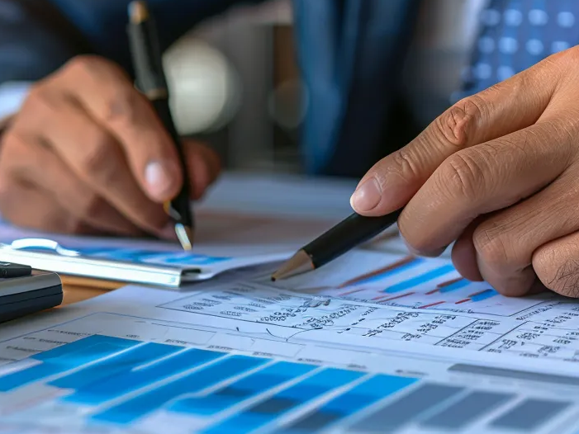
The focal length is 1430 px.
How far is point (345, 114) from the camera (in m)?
0.92
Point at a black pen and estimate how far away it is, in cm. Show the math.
Position in the image: (161, 108)
Edge pixels: (135, 2), (191, 247)
Size in pixels = √((191 − 135)² + (247 − 2)²) = 251 px
Actual size ≈ 12.1 cm
Depth = focal length × actual size ÷ size in pixels = 1430 × 12.1 ÷ 251 = 68.9 cm
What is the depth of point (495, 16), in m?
0.87
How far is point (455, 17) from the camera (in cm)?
89.6
